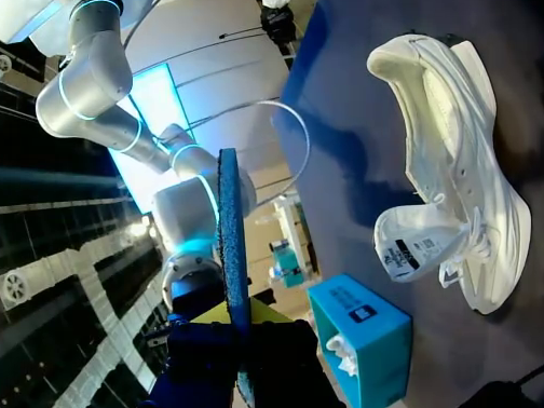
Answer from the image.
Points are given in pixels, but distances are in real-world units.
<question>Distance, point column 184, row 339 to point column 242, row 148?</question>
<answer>85.3 inches.</answer>
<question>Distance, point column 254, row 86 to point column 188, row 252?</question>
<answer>84.5 inches.</answer>
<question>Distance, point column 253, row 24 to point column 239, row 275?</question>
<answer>107.3 inches.</answer>
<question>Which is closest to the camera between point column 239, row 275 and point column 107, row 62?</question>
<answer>Point column 239, row 275.</answer>
